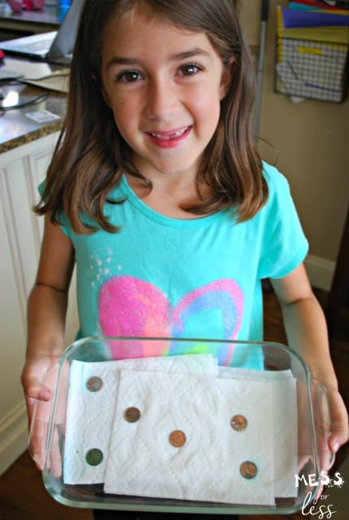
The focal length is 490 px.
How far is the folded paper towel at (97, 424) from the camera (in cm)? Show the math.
Edge pixels: (69, 370), (216, 370)
Real size ≈ 21.0 cm
Apparent size = 216 - 69 = 147 px
Distance from the camera = focal length * real size / apparent size = 490 * 21.0 / 147 = 70.0 cm
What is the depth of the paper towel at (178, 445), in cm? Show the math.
Edge pixels: (110, 439), (272, 438)
Real size ≈ 21.9 cm
Apparent size = sqrt((272 - 110)^2 + (439 - 438)^2) = 162 px
Distance from the camera = focal length * real size / apparent size = 490 * 21.9 / 162 = 66.2 cm
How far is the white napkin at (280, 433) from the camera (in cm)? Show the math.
Edge pixels: (233, 367), (292, 497)
Real size ≈ 19.8 cm
Apparent size = sqrt((292 - 233)^2 + (497 - 367)^2) = 143 px
Distance from the camera = focal length * real size / apparent size = 490 * 19.8 / 143 = 67.8 cm
